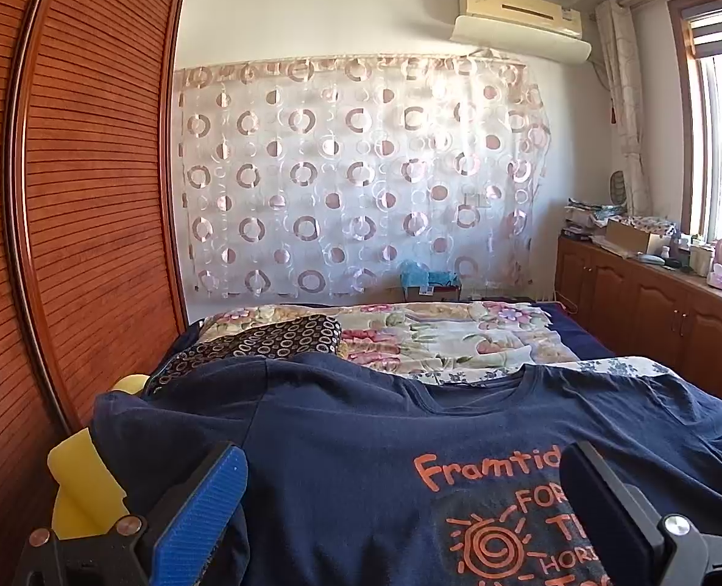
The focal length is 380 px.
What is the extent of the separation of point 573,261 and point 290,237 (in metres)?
1.658

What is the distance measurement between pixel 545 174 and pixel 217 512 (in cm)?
240.5

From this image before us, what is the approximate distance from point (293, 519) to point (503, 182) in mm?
2181

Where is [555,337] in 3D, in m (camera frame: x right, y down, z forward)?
(0.694, 0.146, 1.218)

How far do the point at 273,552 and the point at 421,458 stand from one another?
157 millimetres

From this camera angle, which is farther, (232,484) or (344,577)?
(344,577)

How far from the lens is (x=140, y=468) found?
0.778ft

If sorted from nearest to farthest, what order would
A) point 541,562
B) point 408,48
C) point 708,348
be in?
point 541,562
point 708,348
point 408,48

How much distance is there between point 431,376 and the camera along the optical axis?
3.236 ft

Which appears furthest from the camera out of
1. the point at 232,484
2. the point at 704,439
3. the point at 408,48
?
the point at 408,48

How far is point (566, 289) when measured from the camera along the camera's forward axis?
6.813 ft

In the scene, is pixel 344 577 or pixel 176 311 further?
pixel 176 311

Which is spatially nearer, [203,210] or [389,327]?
[389,327]

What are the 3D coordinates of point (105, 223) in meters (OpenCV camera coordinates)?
(-0.673, -0.204, 0.815)

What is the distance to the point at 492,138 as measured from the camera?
199.8 cm

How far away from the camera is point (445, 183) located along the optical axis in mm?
2073

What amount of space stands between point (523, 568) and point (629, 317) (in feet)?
5.842

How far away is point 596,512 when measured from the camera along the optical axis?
68 mm

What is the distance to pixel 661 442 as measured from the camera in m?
0.285

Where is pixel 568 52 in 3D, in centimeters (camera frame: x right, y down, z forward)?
(119.2, -155.1, 172.3)

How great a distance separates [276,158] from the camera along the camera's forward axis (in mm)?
2026

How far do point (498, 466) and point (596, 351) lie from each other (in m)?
1.046

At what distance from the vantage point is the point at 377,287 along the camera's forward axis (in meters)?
2.211
